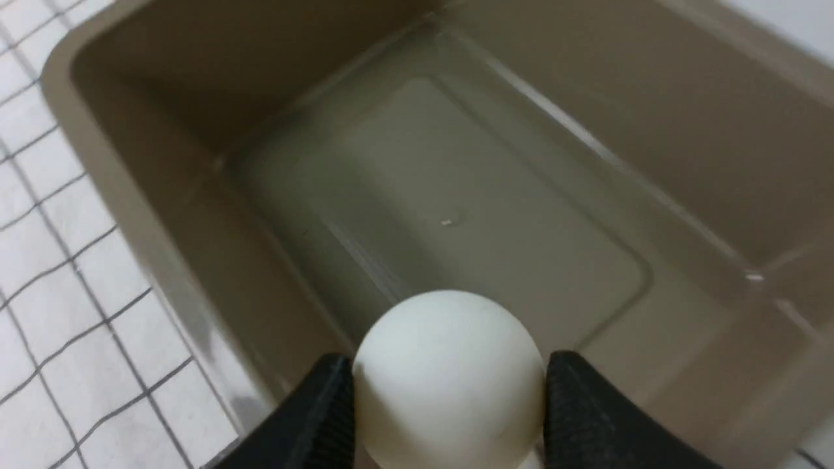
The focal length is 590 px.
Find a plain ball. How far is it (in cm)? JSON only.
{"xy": [447, 363], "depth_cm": 10.7}
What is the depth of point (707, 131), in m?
0.269
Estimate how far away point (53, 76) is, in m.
0.256
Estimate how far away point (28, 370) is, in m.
0.296
